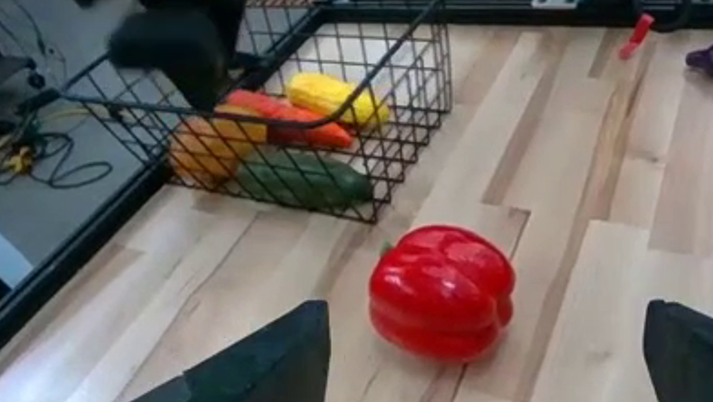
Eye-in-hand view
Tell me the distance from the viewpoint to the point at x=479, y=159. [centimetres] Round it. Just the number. 50
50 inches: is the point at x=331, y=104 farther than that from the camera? No.
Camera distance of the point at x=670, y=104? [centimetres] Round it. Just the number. 48
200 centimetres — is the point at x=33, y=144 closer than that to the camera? No.
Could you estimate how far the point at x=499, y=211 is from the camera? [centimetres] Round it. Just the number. 45
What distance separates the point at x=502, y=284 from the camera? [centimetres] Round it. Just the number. 33
